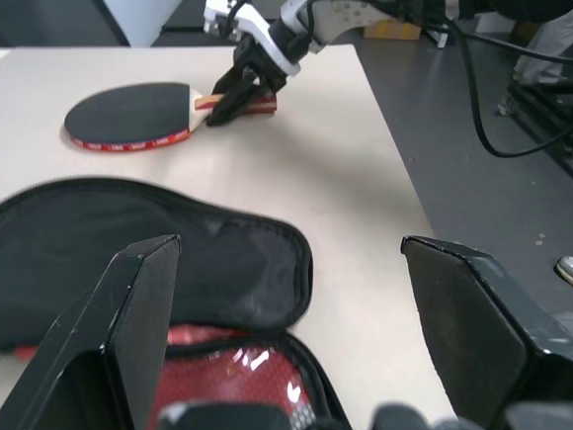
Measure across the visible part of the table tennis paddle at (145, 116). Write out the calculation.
Physical size ≈ 17.7 cm
Endpoints: (64, 125), (211, 109)
Size in the image = √((211 - 64)² + (125 - 109)²) = 148 px
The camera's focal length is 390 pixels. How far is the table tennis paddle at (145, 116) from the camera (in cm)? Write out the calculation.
Distance = focal length × physical size / size in the image = 390 × 17.7 / 148 = 46.6 cm
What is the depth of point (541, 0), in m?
0.286
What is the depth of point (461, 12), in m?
0.310
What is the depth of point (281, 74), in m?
0.428
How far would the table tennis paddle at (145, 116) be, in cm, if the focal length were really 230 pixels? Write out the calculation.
Distance = focal length × physical size / size in the image = 230 × 17.7 / 148 = 27.5 cm
